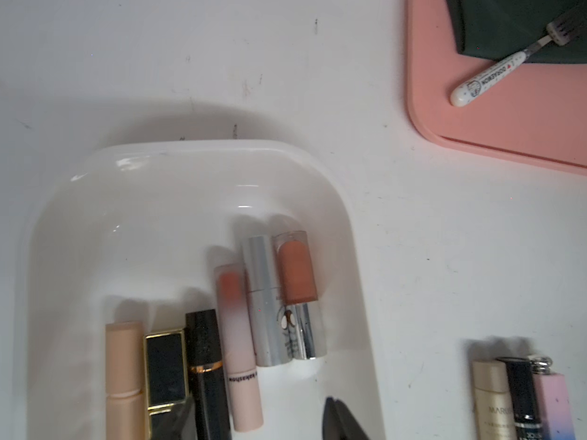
Say how far the tool tip is from the lipstick at column 203, row 337. Use cm.
Answer:
The separation between the fingertips and the lipstick at column 203, row 337 measures 9.6cm.
By how much, and which way, is the beige tube at column 125, row 372 off to the side of the gripper in cm?
Answer:
The left-right offset of the beige tube at column 125, row 372 with respect to the end effector is 7.4cm to the left.
5cm forward along the gripper axis — would that still leave it short of the beige tube at column 125, row 372?
Answer:
Yes.
